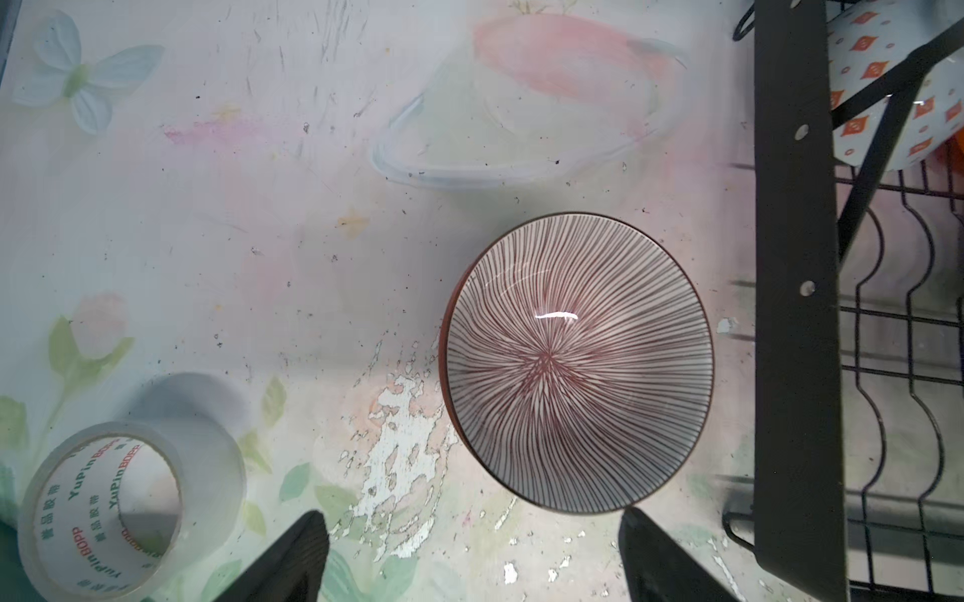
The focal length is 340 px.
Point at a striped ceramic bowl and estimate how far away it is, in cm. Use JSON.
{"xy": [576, 364], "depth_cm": 18.3}
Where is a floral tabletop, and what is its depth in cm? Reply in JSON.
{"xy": [262, 209], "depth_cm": 26.1}
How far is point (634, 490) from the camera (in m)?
0.137
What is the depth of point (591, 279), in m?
0.167
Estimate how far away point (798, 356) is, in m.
0.191
